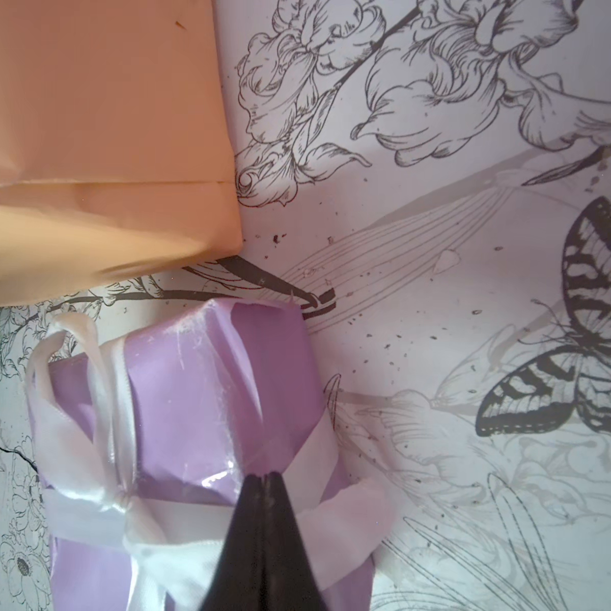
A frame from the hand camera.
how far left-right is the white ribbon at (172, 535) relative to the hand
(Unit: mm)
Roughly 31 mm to the left for the white ribbon at (172, 535).

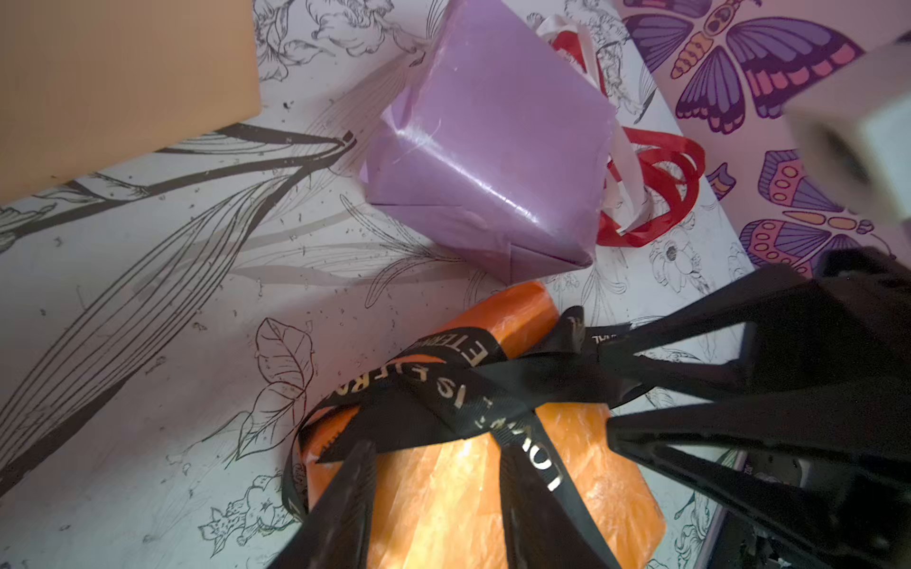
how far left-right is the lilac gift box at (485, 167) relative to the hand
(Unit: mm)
Roughly 24 mm to the right for the lilac gift box at (485, 167).

